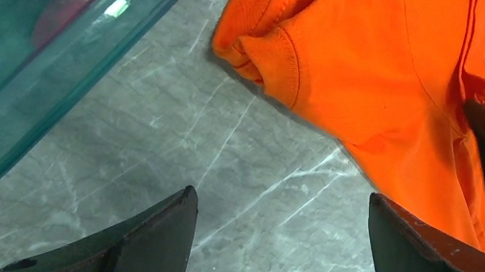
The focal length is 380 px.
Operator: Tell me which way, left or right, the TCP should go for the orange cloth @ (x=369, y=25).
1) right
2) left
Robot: 1
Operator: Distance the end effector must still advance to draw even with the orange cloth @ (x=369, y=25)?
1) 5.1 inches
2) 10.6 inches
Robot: 1
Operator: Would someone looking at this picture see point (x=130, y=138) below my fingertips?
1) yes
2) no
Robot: 2
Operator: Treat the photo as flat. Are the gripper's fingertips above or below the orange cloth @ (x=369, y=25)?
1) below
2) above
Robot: 1
